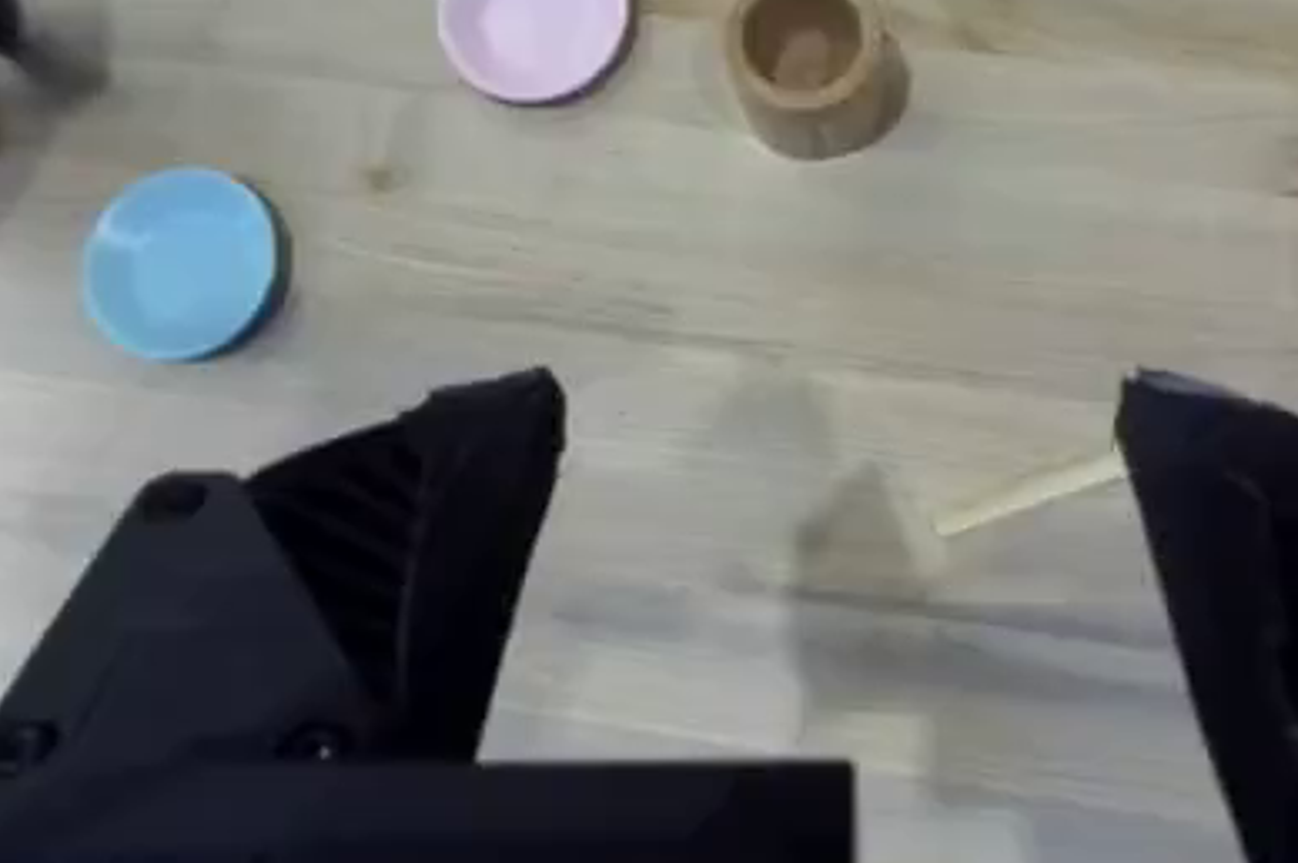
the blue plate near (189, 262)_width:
0.085 meters
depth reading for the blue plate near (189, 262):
0.497 meters
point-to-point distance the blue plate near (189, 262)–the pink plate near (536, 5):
0.176 meters
